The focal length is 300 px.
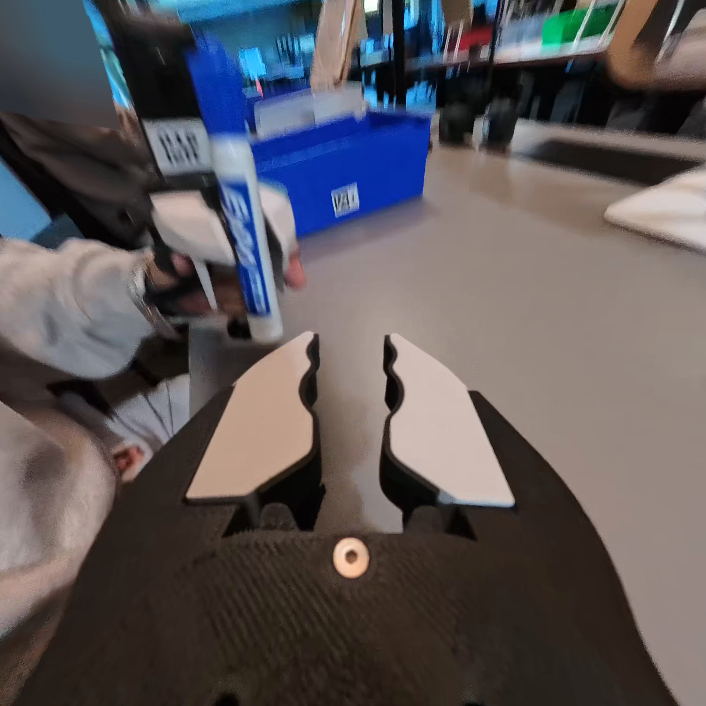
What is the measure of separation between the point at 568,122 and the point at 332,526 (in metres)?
2.577

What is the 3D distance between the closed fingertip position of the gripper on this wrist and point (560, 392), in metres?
0.156

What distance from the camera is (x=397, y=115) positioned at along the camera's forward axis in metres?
0.470

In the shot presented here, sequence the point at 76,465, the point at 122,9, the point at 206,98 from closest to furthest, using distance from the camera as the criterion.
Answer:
the point at 206,98 → the point at 122,9 → the point at 76,465

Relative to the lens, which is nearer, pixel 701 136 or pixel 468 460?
pixel 468 460

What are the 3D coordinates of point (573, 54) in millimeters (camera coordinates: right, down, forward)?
(1020, -1377, 1369)

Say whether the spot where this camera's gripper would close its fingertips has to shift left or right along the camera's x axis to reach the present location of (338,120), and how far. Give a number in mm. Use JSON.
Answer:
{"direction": "left", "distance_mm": 26}

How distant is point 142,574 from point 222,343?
0.275 metres

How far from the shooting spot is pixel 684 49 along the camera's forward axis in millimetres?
227

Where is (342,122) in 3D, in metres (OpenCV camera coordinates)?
(-0.019, -0.417, 0.536)

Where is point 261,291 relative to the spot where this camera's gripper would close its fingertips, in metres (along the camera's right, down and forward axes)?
(-0.046, -0.024, 0.005)

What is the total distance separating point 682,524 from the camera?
0.143 m

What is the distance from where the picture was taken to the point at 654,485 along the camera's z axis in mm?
156

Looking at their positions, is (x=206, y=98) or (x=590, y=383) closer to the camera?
(x=206, y=98)

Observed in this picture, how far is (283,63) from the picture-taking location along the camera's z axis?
487.0 cm

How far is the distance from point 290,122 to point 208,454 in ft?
3.218

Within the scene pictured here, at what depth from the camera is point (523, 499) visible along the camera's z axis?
64mm

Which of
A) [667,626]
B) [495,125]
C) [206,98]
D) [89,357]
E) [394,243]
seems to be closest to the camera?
[206,98]

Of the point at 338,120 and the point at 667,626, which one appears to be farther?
the point at 338,120

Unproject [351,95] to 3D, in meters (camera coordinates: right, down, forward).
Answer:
(-0.003, -0.682, 0.785)

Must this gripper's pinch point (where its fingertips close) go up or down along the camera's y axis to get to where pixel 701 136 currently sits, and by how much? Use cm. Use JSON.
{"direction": "up", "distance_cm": 117.1}

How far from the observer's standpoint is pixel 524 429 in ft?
0.617

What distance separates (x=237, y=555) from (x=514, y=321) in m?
0.266

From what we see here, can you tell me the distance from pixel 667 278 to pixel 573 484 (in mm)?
225

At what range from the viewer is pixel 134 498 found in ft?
0.205

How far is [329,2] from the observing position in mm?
1025

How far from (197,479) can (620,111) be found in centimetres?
256.4
